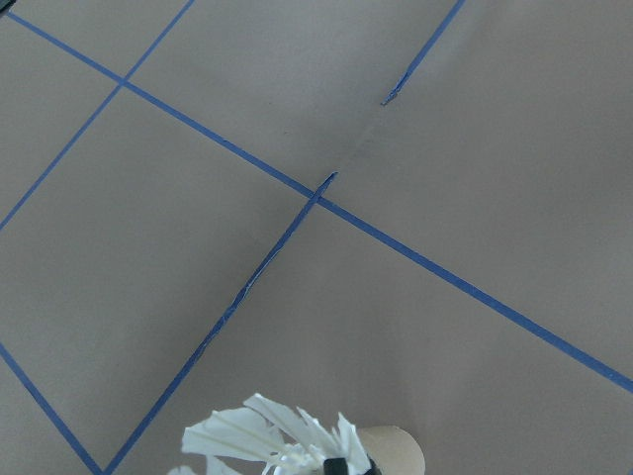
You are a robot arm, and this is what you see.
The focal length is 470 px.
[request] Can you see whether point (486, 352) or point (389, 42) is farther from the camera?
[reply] Point (389, 42) is further.
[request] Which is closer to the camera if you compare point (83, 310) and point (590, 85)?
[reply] It looks like point (590, 85) is nearer.
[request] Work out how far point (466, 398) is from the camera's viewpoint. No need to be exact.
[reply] 439 mm or so.
